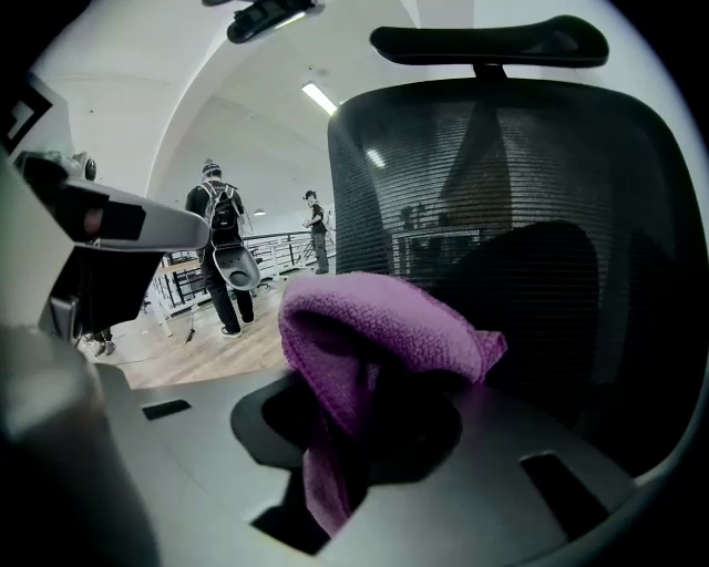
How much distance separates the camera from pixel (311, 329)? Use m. It's roughly 0.082 meters from the lens.
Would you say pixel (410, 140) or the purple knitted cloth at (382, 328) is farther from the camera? It would be pixel (410, 140).
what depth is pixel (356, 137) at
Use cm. 14.5 centimeters.
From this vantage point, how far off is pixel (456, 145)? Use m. That's 0.100 meters.
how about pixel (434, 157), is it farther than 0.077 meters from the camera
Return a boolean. True
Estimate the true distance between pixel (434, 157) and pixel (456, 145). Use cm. They're about 2.3 centimeters apart.
